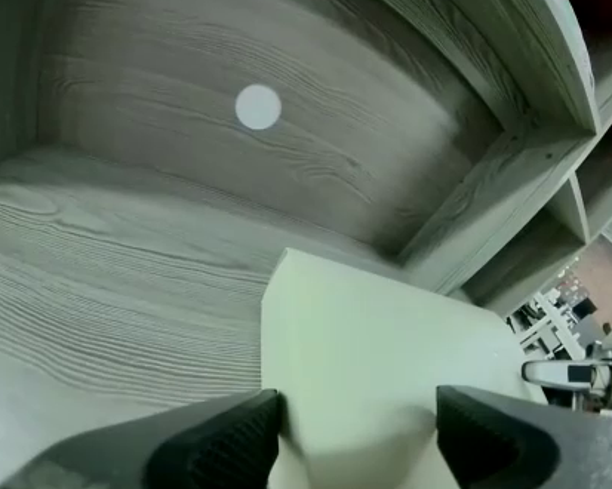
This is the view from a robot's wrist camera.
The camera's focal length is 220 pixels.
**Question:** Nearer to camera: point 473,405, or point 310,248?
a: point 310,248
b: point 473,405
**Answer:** b

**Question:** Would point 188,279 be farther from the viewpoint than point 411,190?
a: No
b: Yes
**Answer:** a

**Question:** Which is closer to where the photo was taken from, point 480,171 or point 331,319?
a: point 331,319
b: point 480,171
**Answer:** a

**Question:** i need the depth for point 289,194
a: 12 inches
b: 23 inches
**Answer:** a

